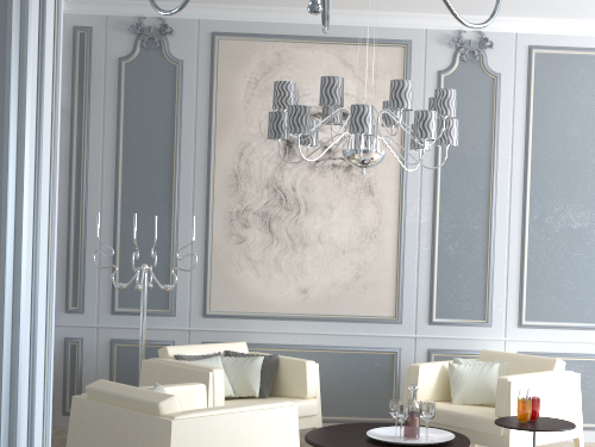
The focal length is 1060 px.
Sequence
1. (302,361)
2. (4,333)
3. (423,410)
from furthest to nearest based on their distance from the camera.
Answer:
1. (302,361)
2. (423,410)
3. (4,333)

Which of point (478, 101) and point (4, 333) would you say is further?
point (478, 101)

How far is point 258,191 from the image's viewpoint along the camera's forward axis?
22.7 ft

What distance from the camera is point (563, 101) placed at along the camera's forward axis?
22.2ft

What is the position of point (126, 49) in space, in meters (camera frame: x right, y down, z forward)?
(-1.09, -1.11, 7.01)

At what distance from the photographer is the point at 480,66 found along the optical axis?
683 centimetres

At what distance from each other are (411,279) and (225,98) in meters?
1.68

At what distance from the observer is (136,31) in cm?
698

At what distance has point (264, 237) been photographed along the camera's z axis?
692cm

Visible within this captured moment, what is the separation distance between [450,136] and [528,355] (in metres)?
1.61

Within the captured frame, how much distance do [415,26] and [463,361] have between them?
7.19 feet

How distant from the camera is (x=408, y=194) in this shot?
22.5 ft

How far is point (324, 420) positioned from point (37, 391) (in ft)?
11.8

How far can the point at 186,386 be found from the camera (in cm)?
516

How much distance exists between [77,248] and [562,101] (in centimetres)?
328

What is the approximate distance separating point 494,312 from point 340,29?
82.5 inches

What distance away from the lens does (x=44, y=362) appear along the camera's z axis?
11.6 ft

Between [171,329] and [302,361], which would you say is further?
[171,329]

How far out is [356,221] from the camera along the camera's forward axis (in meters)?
6.88

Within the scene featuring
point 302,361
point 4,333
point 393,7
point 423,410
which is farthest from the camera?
point 393,7

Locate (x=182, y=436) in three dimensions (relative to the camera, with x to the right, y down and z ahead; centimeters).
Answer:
(-46, 86, 432)

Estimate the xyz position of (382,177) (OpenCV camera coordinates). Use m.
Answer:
(0.55, -0.30, 6.87)

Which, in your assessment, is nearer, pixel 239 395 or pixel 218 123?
pixel 239 395
